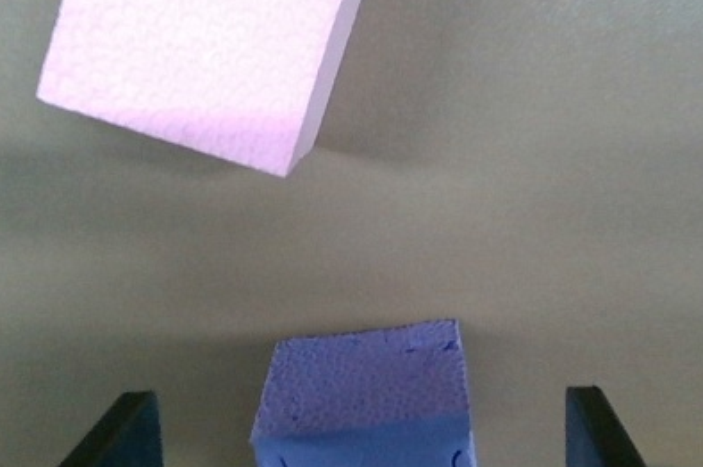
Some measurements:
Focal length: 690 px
**To grab the pink block seen at <211, 4>, do I steer left or right?**
Left

**alignment move for the purple block seen at <361, 432>? In centimetres, please.**
Left: 0.1 cm, then down: 1.0 cm

